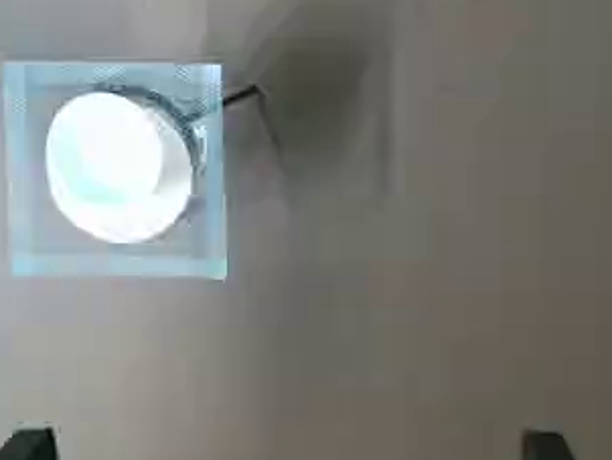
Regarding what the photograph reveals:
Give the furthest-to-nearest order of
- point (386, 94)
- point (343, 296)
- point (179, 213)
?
point (343, 296)
point (386, 94)
point (179, 213)

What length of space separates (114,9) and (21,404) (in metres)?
0.320

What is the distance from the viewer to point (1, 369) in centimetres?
63.6

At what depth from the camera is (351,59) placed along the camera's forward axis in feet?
1.819

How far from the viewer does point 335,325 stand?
60.8cm

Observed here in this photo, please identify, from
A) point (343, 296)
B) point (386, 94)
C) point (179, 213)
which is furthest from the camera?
point (343, 296)

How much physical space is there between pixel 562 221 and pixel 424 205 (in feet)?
0.337

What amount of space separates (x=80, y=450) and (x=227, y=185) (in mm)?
251

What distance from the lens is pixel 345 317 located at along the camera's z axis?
23.84 inches

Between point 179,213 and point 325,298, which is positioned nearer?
point 179,213

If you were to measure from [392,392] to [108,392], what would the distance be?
223 millimetres

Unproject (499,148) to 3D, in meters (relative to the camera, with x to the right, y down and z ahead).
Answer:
(0.141, -0.059, 0.564)

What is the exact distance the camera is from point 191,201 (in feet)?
1.502

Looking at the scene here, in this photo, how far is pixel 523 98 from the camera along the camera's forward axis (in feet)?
1.815

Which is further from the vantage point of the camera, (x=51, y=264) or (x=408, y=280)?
(x=408, y=280)

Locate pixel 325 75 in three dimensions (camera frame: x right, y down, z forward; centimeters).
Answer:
(1.4, -11.1, 55.9)

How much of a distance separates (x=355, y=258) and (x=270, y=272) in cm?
6.5

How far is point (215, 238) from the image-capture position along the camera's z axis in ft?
1.518

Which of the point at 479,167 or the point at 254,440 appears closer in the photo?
the point at 479,167

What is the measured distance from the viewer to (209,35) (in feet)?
1.828

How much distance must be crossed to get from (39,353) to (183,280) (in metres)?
0.131

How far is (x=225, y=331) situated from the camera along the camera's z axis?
0.615m

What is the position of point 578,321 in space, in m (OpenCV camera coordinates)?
(0.207, 0.069, 0.594)
